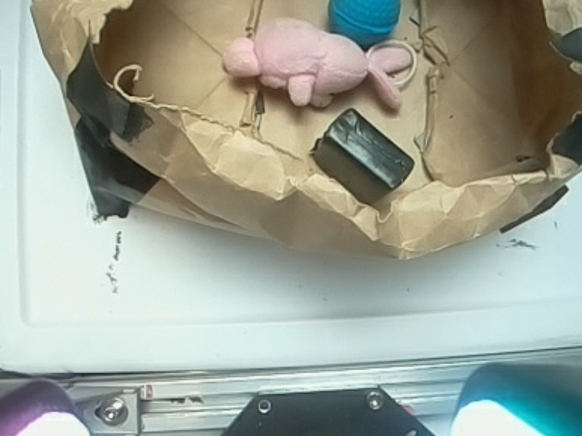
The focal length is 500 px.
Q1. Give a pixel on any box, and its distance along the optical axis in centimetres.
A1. <361, 155>, 26.5cm

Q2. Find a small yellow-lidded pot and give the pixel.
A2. There isn't a small yellow-lidded pot in this view.

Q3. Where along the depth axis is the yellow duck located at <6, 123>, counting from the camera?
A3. I can't spot any yellow duck.

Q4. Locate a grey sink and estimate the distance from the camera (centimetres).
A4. I can't tell, because I don't see any grey sink.

